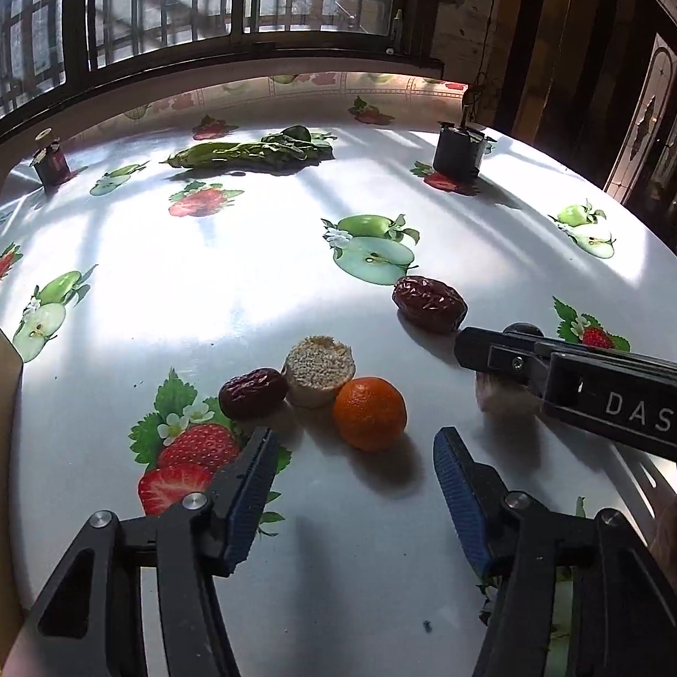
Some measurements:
Query: To wedge a folded napkin into the gap between the red fruit at (163, 487) and the dried date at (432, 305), which side of the red fruit at (163, 487) should it go against, from the camera's view: right or left? Answer in JSON.
Result: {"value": "right"}
Query: In a Cartesian frame with y pointing up over the image, would subtracting the y of the dried date from the y of the red fruit at (163, 487) give a positive or negative number? Answer in JSON.
Result: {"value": "negative"}
Query: With left and right reversed by mistake, which of the red fruit at (163, 487) or the dried date would be picked as 'the one on the left'? Answer in JSON.
Result: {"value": "the dried date"}
Query: In a y-up frame laid over the photo, is the y component of the offset vector from the red fruit at (163, 487) toward the dried date negative or positive? Answer in JSON.
Result: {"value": "positive"}
